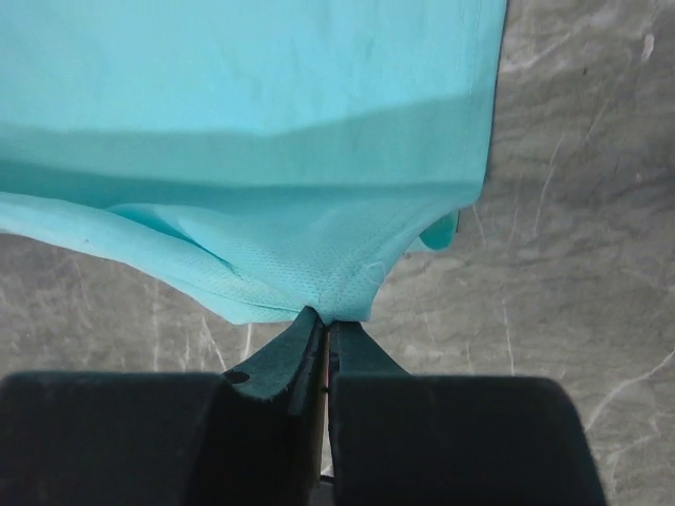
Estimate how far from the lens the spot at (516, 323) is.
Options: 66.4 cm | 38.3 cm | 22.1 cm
22.1 cm

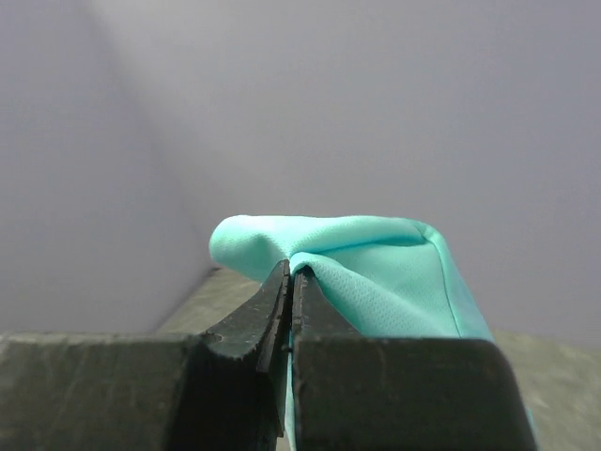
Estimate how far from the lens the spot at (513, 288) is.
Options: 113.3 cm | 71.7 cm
71.7 cm

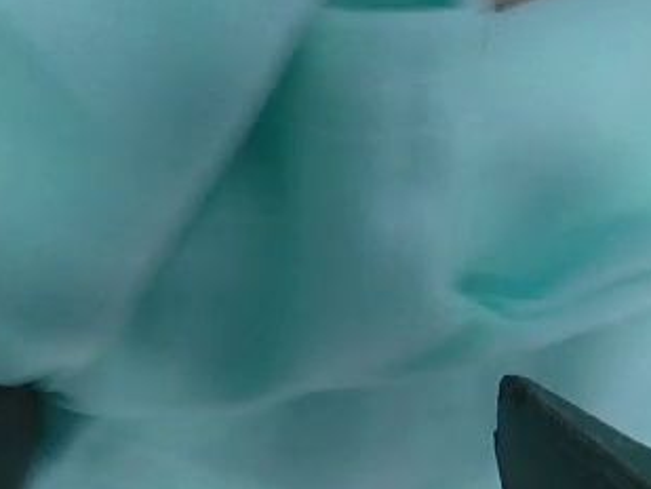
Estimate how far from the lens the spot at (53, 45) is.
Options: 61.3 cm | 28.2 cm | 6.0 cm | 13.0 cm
13.0 cm

